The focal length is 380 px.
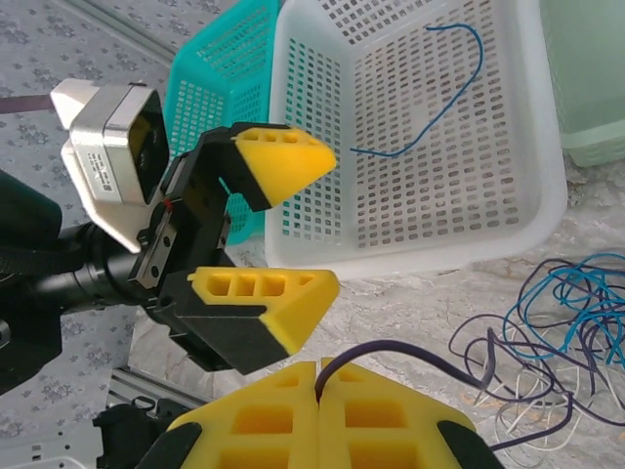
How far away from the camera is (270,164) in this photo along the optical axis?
247mm

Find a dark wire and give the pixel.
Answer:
(410, 350)

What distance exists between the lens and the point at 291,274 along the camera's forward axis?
0.550 feet

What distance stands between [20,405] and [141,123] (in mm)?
755

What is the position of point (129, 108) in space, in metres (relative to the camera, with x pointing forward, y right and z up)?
(0.157, -0.077, 0.052)

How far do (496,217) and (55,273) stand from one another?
0.338m

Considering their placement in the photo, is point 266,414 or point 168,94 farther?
point 168,94

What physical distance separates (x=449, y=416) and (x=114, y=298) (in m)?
0.210

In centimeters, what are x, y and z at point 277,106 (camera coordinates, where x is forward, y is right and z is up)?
(42.6, -4.0, 14.4)

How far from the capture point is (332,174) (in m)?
0.453

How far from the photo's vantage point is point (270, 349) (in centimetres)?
16.9

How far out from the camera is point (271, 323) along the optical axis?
15.5 cm

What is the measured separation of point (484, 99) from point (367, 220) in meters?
0.170

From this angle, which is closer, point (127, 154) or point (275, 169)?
point (127, 154)

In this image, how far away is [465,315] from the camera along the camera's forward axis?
1.146 ft

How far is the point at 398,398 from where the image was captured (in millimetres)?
71

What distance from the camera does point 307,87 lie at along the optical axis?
1.503ft

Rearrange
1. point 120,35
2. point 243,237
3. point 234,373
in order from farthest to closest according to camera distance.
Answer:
point 120,35 > point 234,373 > point 243,237
